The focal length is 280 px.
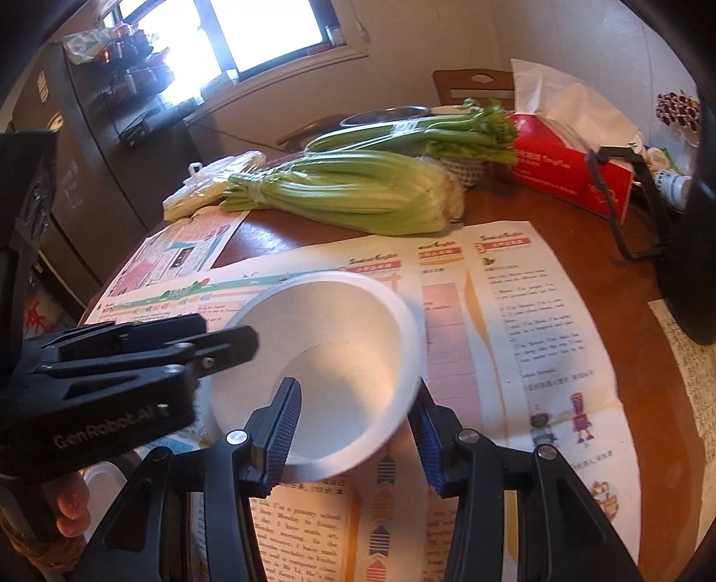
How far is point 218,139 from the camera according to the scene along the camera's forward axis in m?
1.035

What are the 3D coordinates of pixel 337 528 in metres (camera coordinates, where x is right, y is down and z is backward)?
(-0.009, 0.107, -0.106)

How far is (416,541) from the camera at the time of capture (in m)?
0.094

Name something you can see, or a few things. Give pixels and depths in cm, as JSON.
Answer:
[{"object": "white bowl", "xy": [340, 340], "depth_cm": 15.9}]

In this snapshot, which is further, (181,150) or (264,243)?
(181,150)

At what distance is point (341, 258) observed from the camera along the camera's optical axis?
0.243 m

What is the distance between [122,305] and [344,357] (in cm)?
40.5

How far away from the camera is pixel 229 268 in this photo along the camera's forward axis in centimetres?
28.2

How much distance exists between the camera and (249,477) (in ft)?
0.206

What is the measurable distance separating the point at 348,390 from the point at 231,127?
1401 millimetres

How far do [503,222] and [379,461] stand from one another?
0.229 metres

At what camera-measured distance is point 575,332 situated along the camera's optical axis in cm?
13.8

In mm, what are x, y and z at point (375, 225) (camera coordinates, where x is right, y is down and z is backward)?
(19, -81, -243)

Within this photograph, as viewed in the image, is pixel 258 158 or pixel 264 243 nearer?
pixel 264 243

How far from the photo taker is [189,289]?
0.281 m

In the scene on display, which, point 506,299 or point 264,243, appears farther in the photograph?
point 264,243

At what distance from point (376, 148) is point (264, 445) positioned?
1.087 feet

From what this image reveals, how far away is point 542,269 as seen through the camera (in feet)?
0.583
